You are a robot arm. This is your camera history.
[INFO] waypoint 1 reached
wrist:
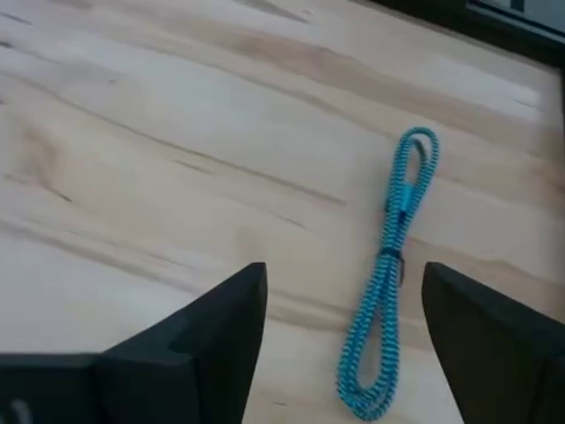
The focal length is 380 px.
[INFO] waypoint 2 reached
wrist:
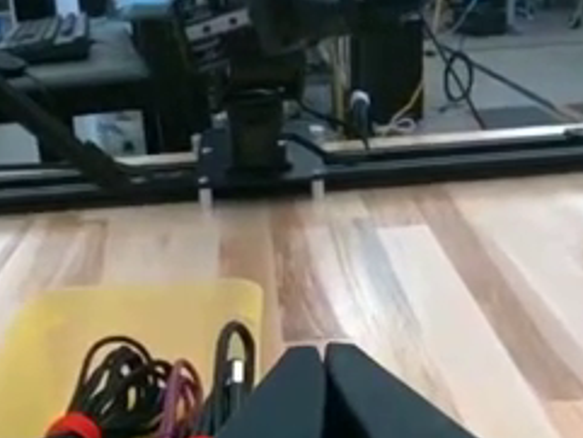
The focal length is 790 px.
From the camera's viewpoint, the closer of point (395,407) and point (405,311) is point (395,407).
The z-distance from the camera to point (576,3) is 196 in.
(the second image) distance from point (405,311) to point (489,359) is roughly 3 in
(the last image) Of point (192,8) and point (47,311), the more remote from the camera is point (192,8).
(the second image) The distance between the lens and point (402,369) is 18 in.
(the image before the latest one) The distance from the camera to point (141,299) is 7 in.
